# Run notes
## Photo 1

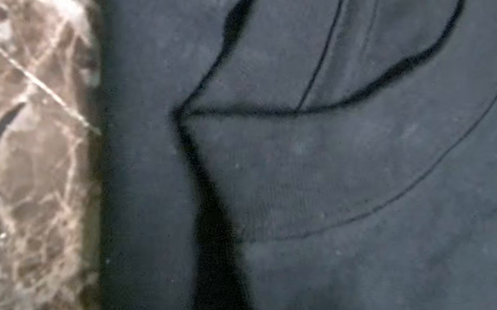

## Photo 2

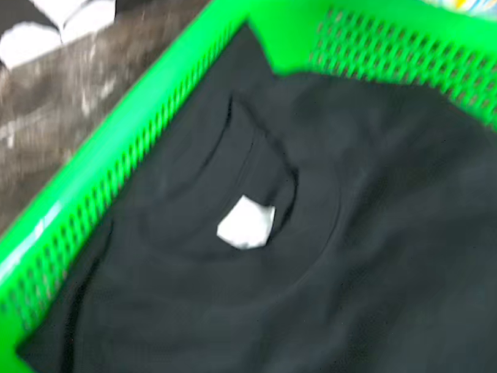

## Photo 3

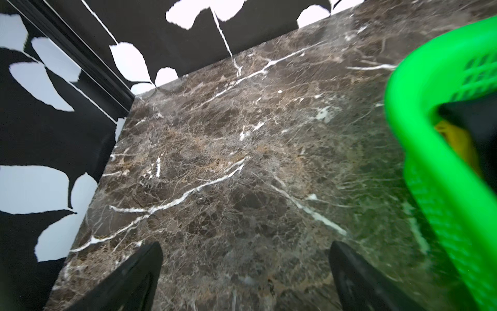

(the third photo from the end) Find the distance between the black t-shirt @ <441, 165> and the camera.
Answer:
~11.1 centimeters
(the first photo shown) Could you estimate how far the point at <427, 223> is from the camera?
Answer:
~11.0 centimeters
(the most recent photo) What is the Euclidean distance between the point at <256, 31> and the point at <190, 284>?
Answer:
~42.8 centimeters
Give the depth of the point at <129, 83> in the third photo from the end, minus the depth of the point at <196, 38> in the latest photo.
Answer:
-29.3 centimeters
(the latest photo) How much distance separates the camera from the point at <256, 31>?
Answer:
~37.6 centimeters
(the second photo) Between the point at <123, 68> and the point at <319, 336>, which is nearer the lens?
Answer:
the point at <319, 336>
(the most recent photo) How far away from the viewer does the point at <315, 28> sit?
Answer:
~35.5 centimeters
